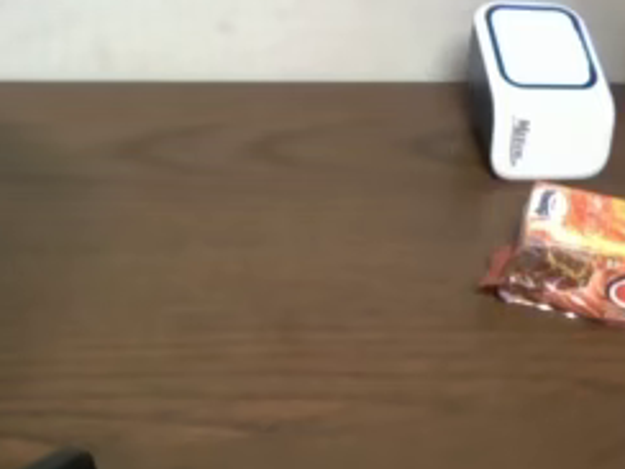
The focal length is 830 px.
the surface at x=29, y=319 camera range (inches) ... 18.1
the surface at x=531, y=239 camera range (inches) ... 19.3
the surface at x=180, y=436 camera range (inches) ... 15.7
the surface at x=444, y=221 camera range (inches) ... 20.8
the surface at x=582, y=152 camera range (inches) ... 21.6
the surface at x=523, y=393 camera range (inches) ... 16.4
